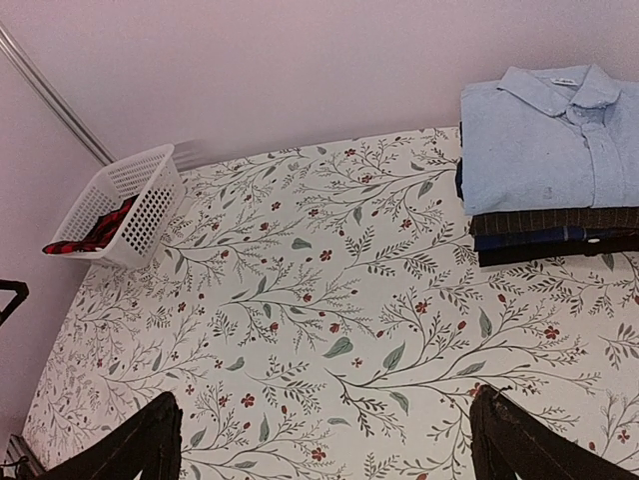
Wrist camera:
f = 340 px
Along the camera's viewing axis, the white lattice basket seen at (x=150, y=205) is 55.5 cm out.
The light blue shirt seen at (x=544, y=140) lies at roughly 26.0 cm from the camera.
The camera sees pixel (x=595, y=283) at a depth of 26.8 cm.
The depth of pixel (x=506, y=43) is 36.3 cm.
